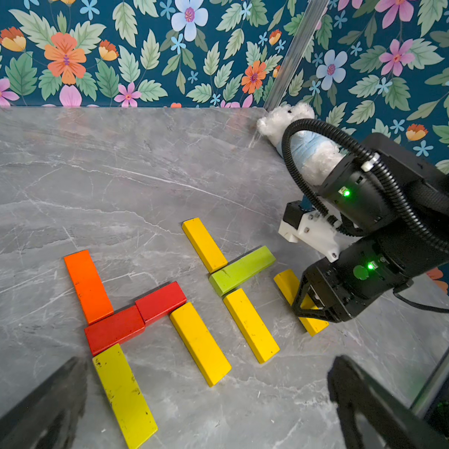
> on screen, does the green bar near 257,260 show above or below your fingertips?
Above
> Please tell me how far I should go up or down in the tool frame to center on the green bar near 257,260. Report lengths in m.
0.144 m down
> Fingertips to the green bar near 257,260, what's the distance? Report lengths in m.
0.320 m
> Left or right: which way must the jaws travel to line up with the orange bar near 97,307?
Left
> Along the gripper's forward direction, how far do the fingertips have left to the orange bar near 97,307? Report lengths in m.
0.158 m
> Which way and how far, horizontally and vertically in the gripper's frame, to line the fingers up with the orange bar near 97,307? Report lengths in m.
0.135 m to the left and 0.123 m down
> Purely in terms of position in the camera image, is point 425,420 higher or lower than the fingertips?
Lower
